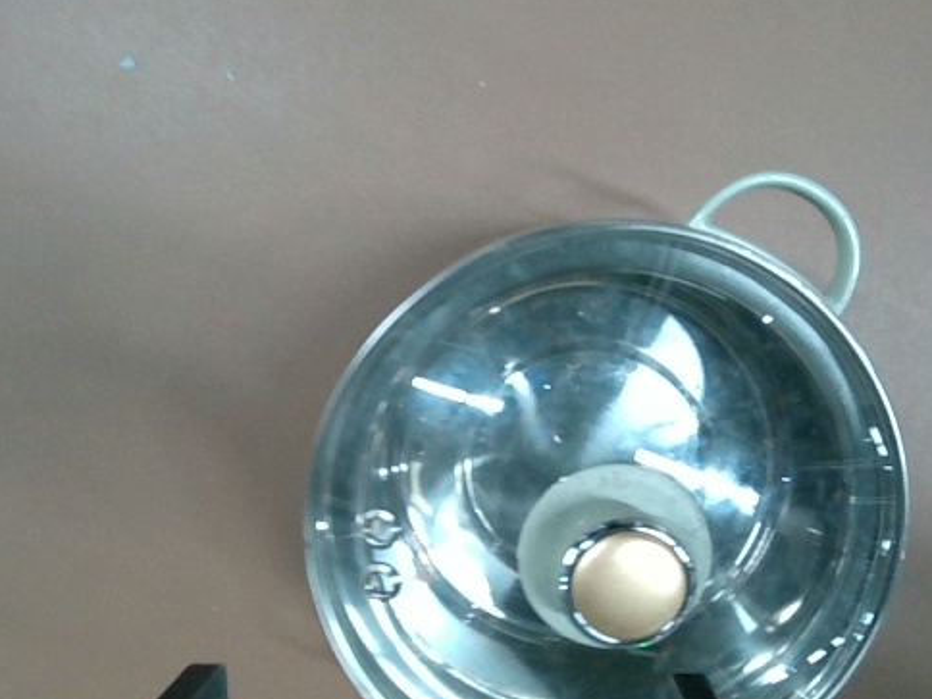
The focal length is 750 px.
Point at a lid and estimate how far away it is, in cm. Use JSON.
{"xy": [653, 351], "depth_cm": 37.8}
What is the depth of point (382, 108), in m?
0.40
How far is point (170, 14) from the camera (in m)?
0.39
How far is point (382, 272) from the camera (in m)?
0.41
